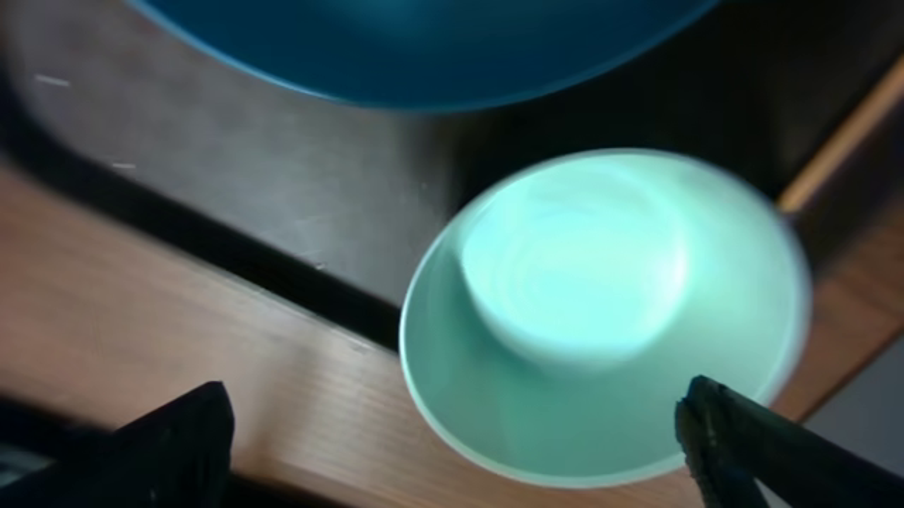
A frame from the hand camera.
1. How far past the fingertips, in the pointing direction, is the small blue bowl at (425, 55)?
7.8 cm ahead.
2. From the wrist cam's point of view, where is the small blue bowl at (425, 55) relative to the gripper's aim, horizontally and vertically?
0.7 cm to the left and 6.8 cm up, roughly.
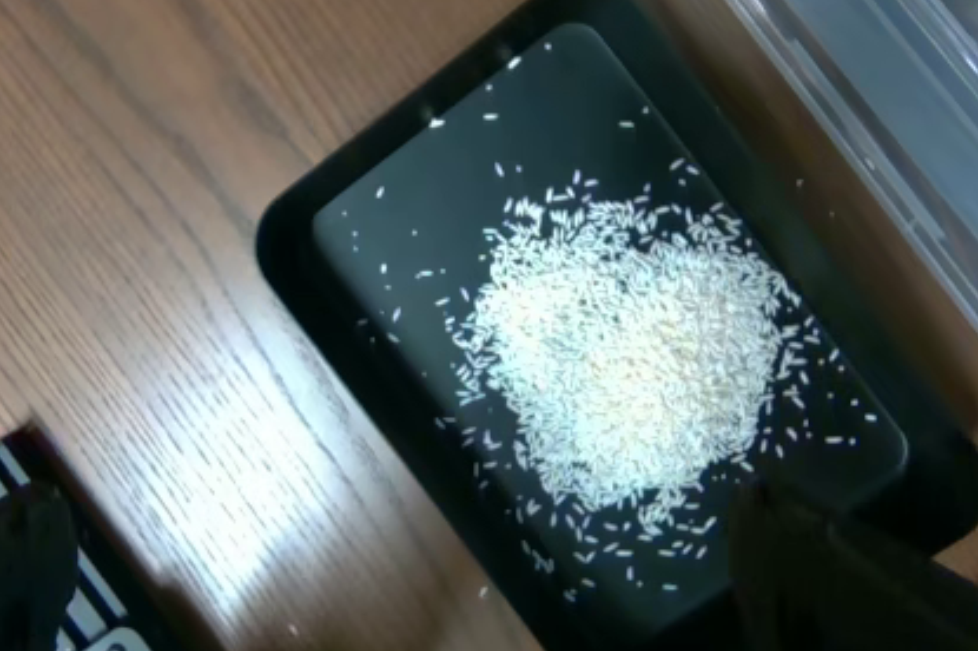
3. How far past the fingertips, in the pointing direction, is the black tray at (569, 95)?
26.7 cm ahead.
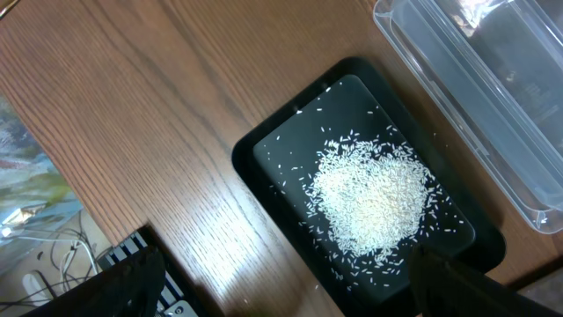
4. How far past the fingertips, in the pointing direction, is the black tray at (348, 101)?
26.7 cm ahead.
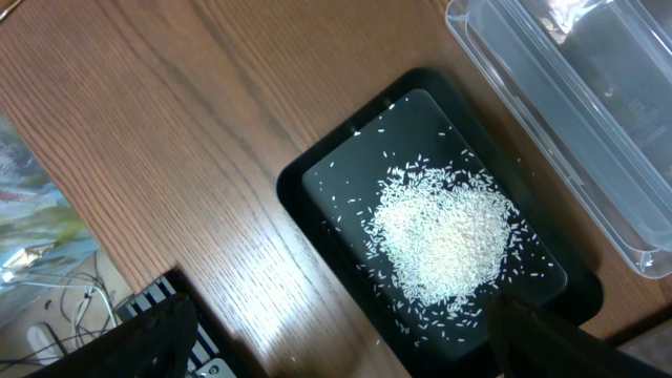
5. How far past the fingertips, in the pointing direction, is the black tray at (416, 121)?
26.7 cm ahead.
